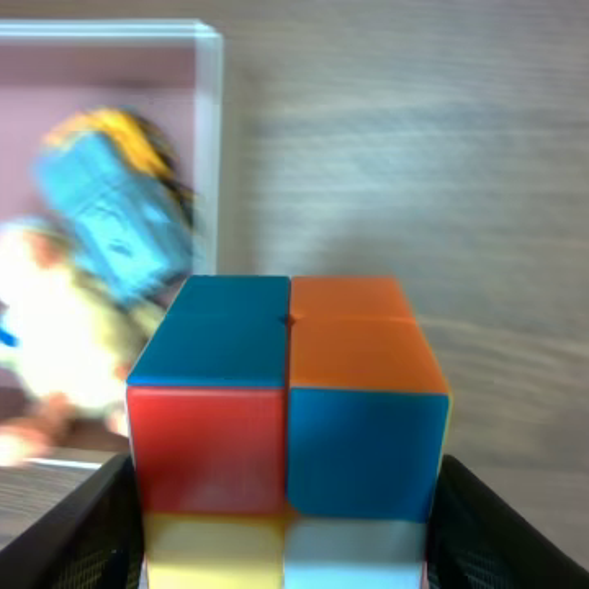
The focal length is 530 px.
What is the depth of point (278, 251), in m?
0.309
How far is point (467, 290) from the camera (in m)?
0.299
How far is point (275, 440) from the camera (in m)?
0.086
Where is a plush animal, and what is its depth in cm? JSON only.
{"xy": [67, 341], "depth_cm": 26.3}
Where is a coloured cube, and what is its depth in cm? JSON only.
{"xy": [370, 400], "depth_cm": 8.3}
